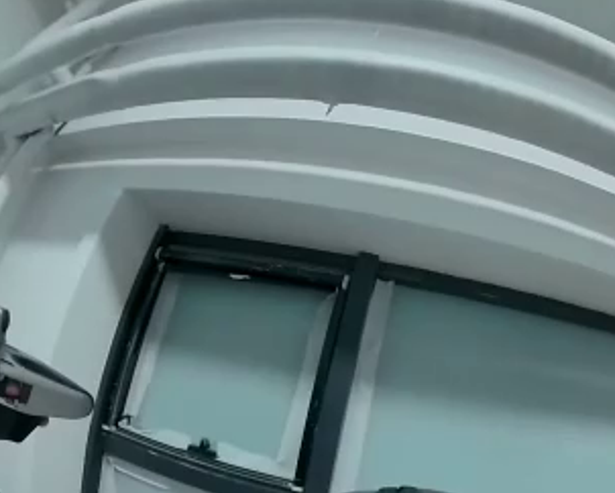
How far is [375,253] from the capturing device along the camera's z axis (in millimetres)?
1130

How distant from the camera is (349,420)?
0.930 meters

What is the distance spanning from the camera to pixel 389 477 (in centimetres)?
81.2

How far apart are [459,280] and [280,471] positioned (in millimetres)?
971

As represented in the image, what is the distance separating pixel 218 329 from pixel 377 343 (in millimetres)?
626

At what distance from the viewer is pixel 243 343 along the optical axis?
1.172 meters

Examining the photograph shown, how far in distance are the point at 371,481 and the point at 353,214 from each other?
89.1 cm

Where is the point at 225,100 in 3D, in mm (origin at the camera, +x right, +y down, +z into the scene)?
(-286, -486, 1077)

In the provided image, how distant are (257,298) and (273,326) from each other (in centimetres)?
14.0

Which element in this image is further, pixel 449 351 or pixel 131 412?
pixel 131 412

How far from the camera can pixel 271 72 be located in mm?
873

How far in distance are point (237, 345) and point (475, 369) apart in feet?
3.008

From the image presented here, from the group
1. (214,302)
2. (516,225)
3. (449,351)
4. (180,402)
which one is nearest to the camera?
(516,225)

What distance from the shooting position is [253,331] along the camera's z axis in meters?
1.189

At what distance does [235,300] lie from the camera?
126.9 cm

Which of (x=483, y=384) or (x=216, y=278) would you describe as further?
(x=216, y=278)

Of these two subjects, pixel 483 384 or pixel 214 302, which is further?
pixel 214 302

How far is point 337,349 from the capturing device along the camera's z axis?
3.217ft

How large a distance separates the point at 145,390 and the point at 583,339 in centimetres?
184.6

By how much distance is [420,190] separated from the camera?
96.5 cm

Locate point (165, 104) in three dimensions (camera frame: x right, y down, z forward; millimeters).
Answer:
(-522, -519, 1153)

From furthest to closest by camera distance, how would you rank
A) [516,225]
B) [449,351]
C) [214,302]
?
[214,302] > [449,351] > [516,225]

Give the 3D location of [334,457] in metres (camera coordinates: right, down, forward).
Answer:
(0.050, 0.635, 0.803)
